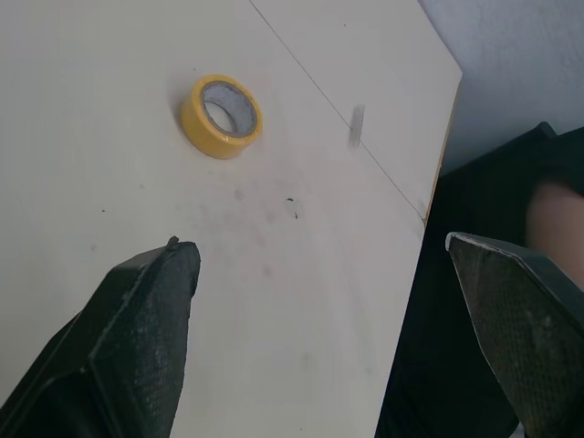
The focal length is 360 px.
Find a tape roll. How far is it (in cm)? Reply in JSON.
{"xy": [220, 90], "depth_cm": 21.4}
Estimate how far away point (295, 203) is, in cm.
24.4
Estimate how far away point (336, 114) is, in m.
0.318
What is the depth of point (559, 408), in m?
0.061
